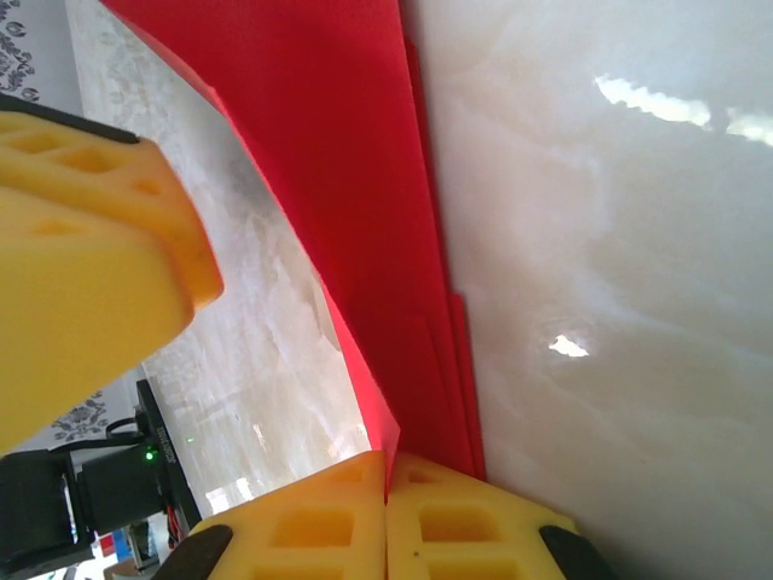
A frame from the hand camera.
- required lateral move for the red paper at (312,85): left
